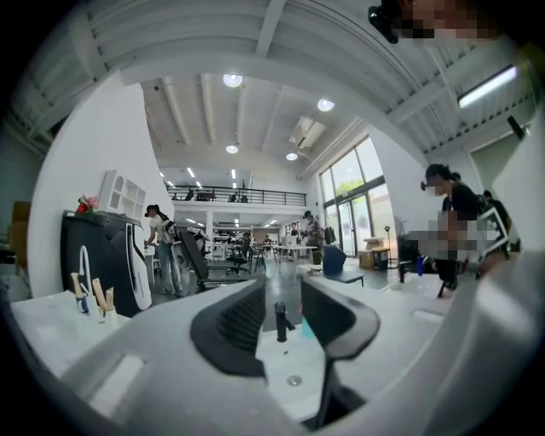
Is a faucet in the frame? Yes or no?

Yes

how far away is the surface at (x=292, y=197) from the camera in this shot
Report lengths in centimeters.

645cm.

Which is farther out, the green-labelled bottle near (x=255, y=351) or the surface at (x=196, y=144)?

This photo doesn't show any green-labelled bottle.

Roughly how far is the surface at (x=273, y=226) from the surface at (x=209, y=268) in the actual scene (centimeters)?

Somewhere around 561cm.

